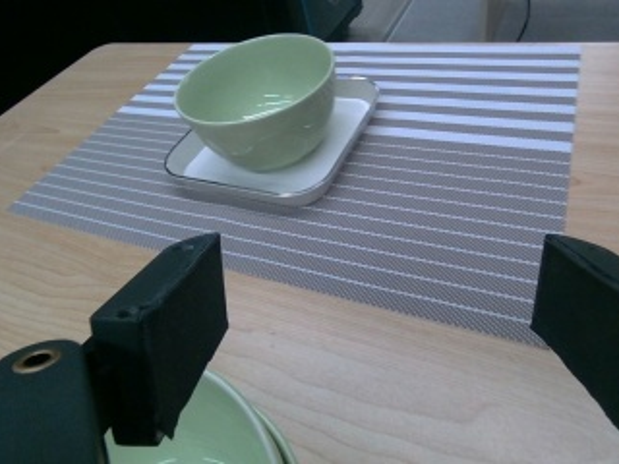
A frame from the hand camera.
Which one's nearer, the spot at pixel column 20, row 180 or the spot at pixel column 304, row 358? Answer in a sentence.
In this photo, of the spot at pixel column 20, row 180 and the spot at pixel column 304, row 358, the one closer to the camera is the spot at pixel column 304, row 358.
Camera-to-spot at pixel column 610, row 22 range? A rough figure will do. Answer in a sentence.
The camera's distance to the spot at pixel column 610, row 22 comes out to 1.57 m.
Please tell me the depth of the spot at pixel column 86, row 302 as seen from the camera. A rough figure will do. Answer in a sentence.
The spot at pixel column 86, row 302 is at a depth of 0.30 m.
